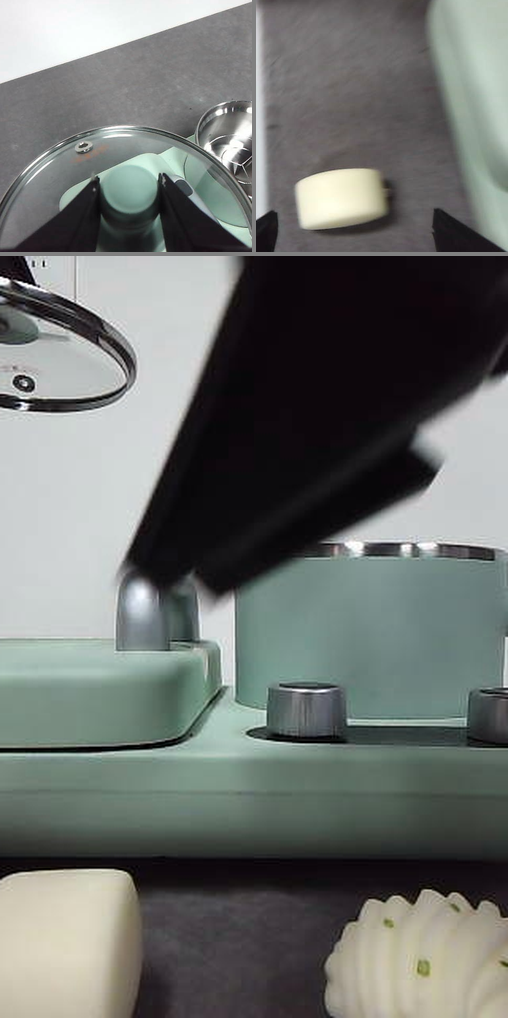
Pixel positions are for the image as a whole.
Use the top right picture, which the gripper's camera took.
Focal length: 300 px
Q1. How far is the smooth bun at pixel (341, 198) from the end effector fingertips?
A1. Roughly 6.9 cm.

